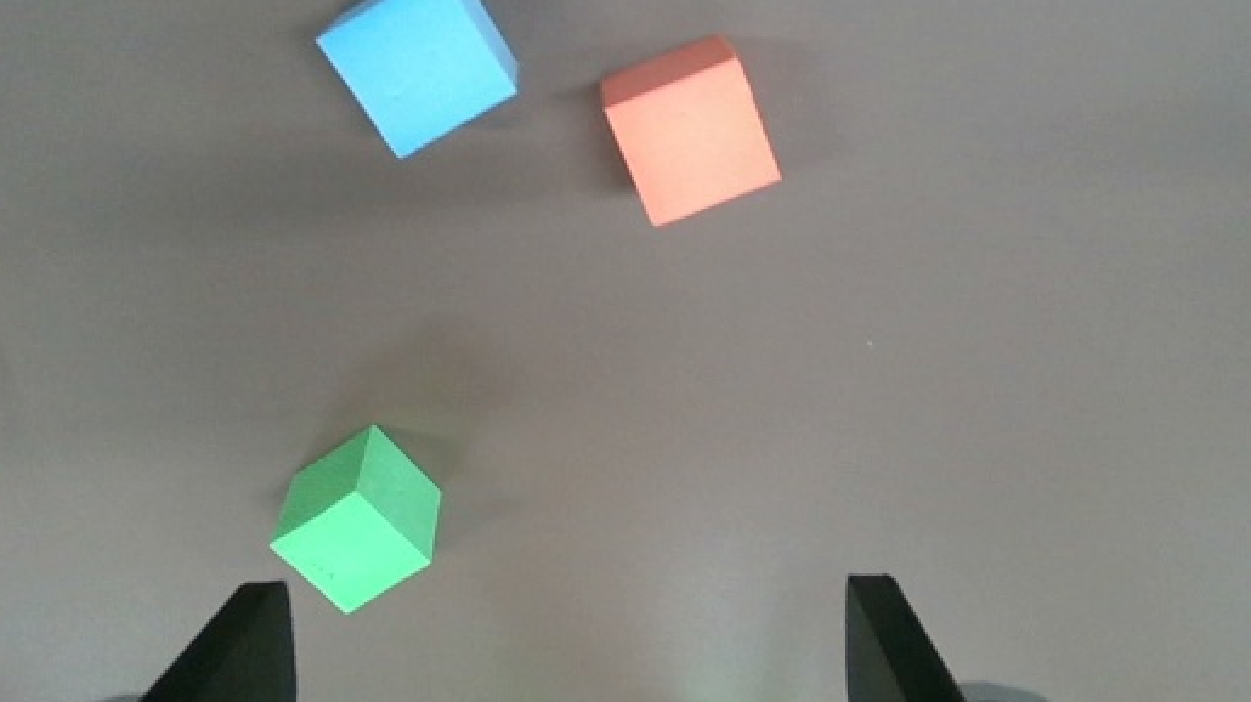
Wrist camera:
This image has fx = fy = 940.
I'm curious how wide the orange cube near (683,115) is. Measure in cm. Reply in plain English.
Just about 6.1 cm.
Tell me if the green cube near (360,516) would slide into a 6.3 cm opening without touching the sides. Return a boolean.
false
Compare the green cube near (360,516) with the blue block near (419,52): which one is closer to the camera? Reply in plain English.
It's the blue block.
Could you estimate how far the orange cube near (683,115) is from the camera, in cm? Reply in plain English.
Depth: 41.1 cm.
